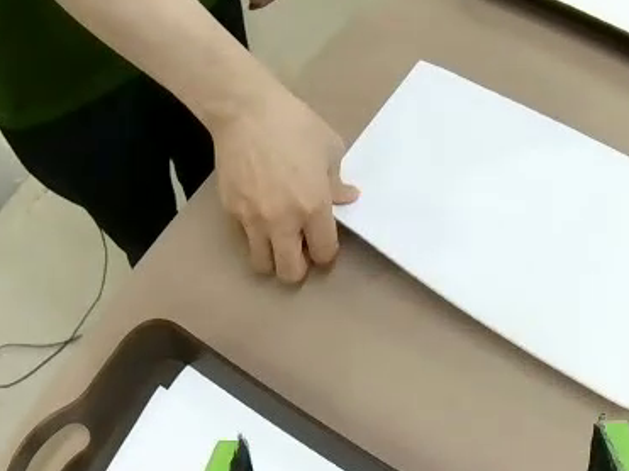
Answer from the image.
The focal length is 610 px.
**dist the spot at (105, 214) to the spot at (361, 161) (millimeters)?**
My estimate is 471 millimeters.

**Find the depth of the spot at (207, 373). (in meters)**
Depth: 0.427 meters.

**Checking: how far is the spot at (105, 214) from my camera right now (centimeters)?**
Around 83.0 centimeters.

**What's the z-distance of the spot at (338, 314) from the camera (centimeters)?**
44.2 centimeters.

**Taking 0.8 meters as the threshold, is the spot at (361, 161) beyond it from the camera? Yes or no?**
No

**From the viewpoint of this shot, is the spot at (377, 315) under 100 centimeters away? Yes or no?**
Yes

